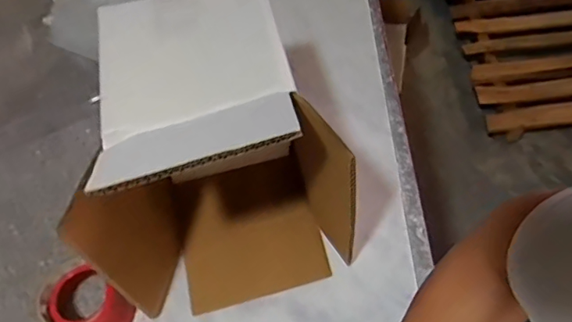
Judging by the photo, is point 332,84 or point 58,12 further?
point 58,12

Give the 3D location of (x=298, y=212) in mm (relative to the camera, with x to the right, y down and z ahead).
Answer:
(16, 59, 597)

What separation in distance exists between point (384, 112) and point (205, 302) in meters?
0.34

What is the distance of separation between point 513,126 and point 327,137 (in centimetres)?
137.7

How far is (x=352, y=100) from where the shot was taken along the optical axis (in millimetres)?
720

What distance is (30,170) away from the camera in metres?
0.72

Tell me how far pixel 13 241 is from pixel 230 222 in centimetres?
27.0

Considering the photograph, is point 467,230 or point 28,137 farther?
point 467,230

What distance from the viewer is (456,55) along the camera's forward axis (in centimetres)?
180.0

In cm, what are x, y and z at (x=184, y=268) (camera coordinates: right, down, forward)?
(-11.3, 12.3, 60.7)

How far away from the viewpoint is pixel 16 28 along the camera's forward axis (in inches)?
35.88

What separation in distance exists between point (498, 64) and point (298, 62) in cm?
122.8

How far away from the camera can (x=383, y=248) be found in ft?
1.94

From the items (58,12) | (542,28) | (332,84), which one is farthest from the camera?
(542,28)

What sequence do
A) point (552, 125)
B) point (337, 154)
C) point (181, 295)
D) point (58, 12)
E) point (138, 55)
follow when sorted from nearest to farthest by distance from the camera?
point (337, 154) → point (138, 55) → point (181, 295) → point (58, 12) → point (552, 125)

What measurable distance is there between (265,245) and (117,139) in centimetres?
22.5

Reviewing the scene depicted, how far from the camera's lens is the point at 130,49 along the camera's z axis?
0.49 meters

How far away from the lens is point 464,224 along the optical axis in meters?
1.61

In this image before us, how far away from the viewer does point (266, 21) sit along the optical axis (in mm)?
483

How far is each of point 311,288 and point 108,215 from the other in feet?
0.78

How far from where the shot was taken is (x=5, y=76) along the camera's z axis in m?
0.86

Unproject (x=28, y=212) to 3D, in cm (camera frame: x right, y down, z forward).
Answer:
(-32.0, 6.4, 69.2)

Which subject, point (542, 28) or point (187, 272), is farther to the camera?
point (542, 28)
